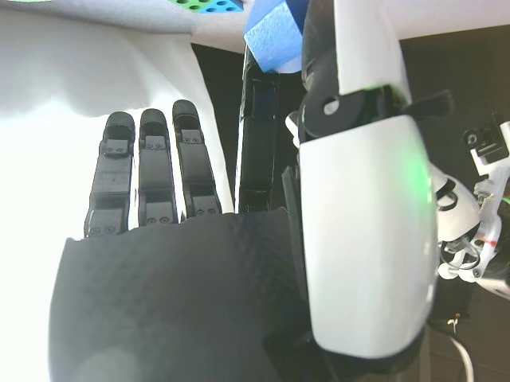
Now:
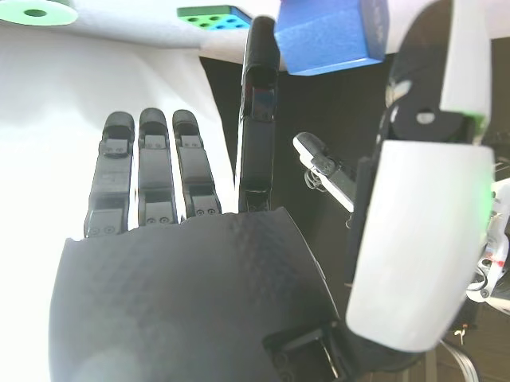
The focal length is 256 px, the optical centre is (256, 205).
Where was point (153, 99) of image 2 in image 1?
[145, 87]
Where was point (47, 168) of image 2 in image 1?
[34, 154]
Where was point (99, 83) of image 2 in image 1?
[87, 68]
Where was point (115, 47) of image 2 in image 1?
[104, 31]
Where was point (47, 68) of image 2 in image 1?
[32, 51]
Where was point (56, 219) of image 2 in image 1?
[44, 207]
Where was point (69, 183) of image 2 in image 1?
[57, 170]
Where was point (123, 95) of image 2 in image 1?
[112, 80]
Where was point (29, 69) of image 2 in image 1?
[14, 53]
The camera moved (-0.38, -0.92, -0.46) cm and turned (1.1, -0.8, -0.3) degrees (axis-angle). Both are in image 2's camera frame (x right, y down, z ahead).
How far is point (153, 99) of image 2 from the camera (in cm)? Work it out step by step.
In image 1: (145, 87)
Lens distortion: small
With the camera's turn undone = (145, 87) rotated by (-1.1, 0.8, 0.3) degrees = (151, 93)
Parallax in y = 93 - 99 = -6 px, too small to triangulate
Depth ≈ 34.4 cm
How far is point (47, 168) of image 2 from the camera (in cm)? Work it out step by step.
In image 1: (34, 154)
Lens distortion: too large to triangulate
Depth ≈ 25.6 cm
